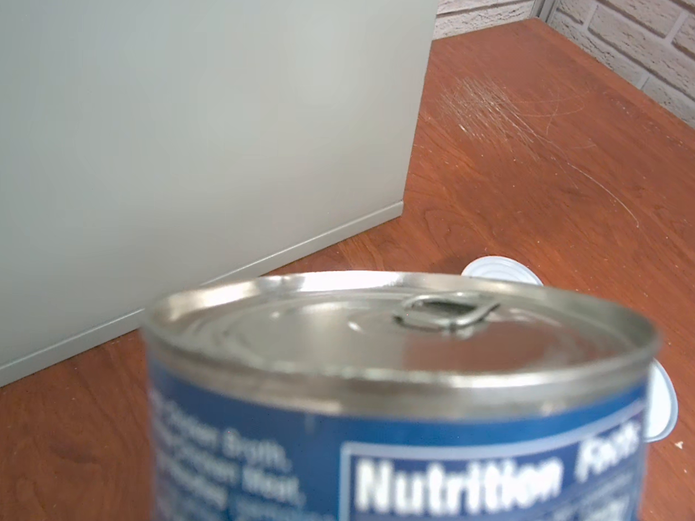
Next, the distance between the surface at (x=689, y=230) and the surface at (x=86, y=520).
64 centimetres
Camera distance of the surface at (x=412, y=135)?
33 centimetres
Range to the surface at (x=195, y=277)?
33 centimetres
I want to know how far the surface at (x=86, y=520) is from the camera.
26 centimetres
